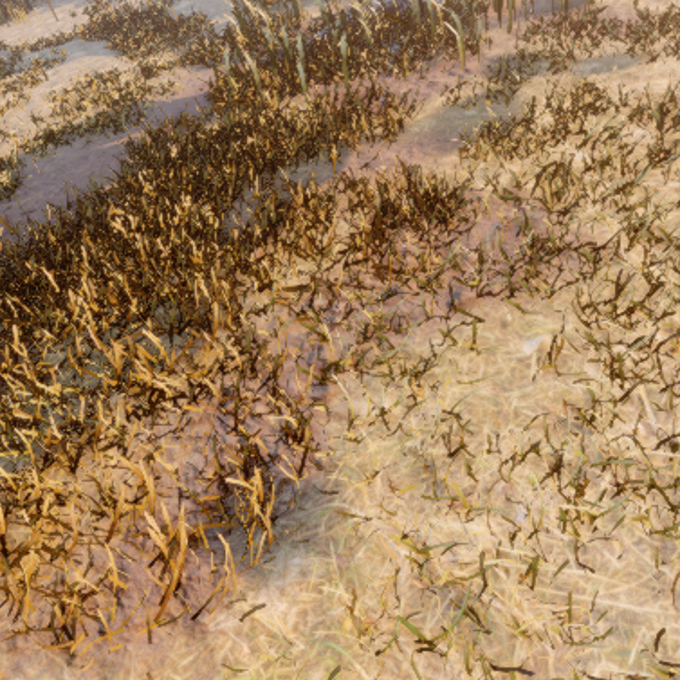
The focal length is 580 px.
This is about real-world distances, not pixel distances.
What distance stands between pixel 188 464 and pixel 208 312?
172 centimetres

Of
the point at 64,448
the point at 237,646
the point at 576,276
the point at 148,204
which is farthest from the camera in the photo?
the point at 148,204

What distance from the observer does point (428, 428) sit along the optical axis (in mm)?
4522

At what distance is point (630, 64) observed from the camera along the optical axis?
8.53 meters

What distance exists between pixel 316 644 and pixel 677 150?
21.1ft

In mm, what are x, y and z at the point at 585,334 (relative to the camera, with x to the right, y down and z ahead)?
(1951, -51, 4576)

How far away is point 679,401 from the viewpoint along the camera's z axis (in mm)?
4229

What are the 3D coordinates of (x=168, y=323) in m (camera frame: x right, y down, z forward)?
(-1.71, -0.17, 5.77)

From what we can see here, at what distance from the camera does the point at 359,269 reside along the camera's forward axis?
18.8 ft

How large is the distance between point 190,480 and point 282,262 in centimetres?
265

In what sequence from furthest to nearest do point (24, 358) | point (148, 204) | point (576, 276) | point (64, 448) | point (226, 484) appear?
point (148, 204) > point (24, 358) > point (576, 276) > point (64, 448) > point (226, 484)

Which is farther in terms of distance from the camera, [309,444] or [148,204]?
[148,204]

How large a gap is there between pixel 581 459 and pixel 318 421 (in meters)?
2.00

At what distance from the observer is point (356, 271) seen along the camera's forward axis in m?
6.03

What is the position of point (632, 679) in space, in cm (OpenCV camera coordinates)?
(150, 173, 302)

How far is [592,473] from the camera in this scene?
13.2ft

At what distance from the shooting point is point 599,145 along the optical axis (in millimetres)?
6976

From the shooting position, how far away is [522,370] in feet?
15.5

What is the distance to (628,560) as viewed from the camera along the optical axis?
11.8 ft

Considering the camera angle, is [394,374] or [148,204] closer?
[394,374]

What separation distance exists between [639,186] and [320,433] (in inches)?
170

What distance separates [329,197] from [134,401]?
3403 millimetres
